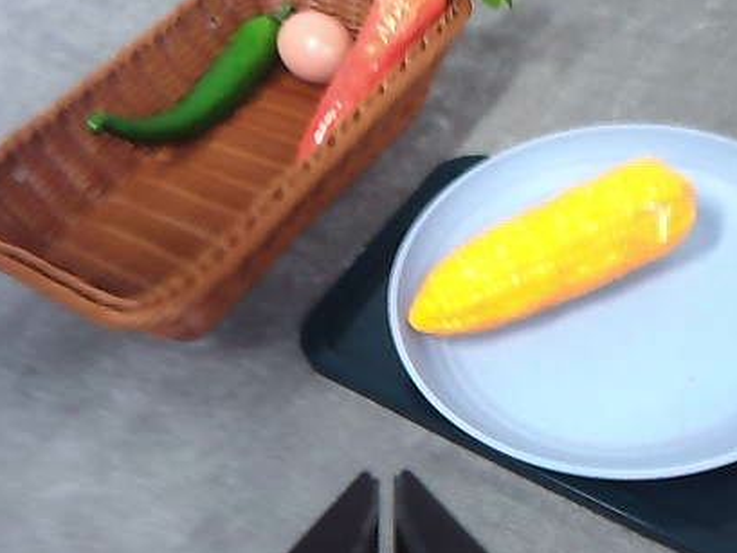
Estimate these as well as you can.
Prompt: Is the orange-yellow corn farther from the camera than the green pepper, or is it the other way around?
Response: The green pepper

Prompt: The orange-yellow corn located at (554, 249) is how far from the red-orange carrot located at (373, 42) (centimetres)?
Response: 17.7 cm

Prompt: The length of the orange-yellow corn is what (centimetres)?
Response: 13.6 cm

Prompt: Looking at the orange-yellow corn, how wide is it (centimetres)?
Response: 4.4 cm

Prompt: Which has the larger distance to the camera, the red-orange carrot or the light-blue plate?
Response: The red-orange carrot

